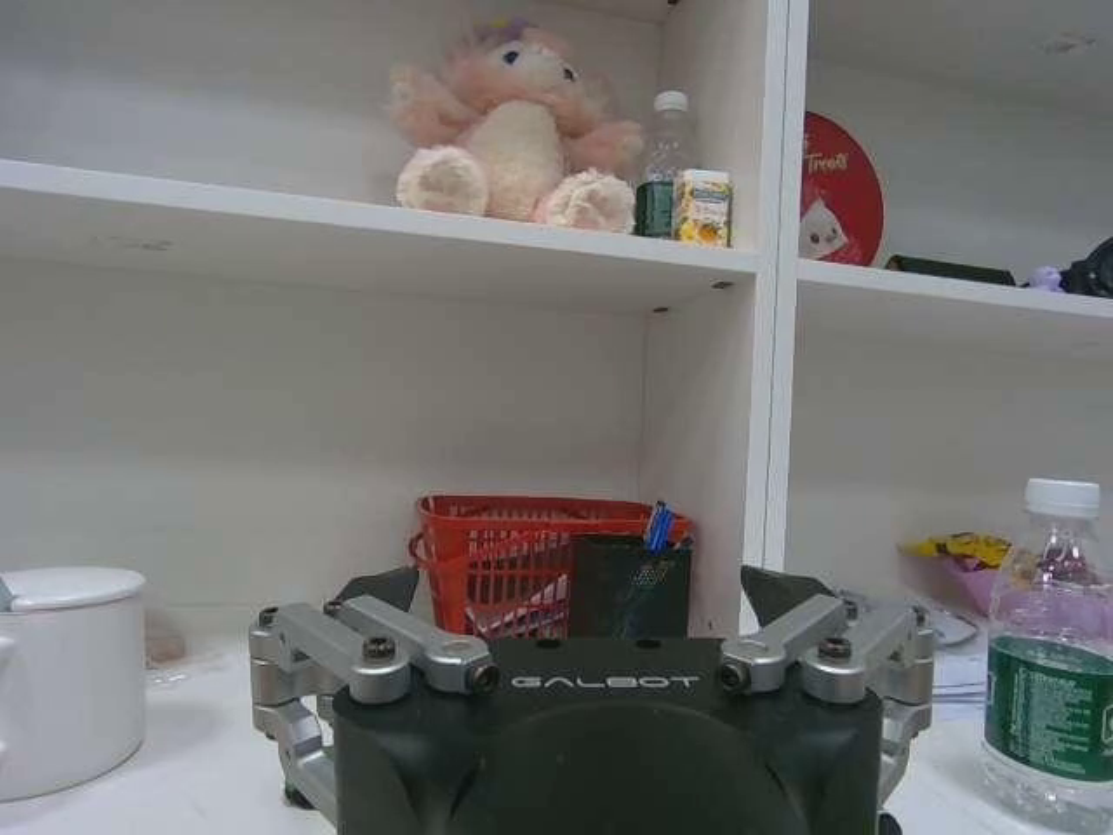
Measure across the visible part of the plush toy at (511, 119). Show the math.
Real size ≈ 23.1 cm
Endpoints: (393, 105), (640, 135)
Size in pixels = √((640 − 393)² + (135 − 105)²) = 249 px
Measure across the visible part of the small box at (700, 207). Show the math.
Real size ≈ 4.8 cm
Endpoints: (673, 207), (729, 207)
Size in pixels = 729 − 673 = 56 px
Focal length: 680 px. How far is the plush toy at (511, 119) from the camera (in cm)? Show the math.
Depth = focal length × real size / size in pixels = 680 × 23.1 / 249 = 63.1 cm
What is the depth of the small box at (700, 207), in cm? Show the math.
Depth = focal length × real size / size in pixels = 680 × 4.8 / 56 = 58.3 cm
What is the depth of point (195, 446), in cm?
66.9
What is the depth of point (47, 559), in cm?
63.9
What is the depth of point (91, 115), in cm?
65.0
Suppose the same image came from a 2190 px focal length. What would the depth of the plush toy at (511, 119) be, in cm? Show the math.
Depth = focal length × real size / size in pixels = 2190 × 23.1 / 249 = 203.2 cm
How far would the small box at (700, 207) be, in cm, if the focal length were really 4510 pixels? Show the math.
Depth = focal length × real size / size in pixels = 4510 × 4.8 / 56 = 386.6 cm
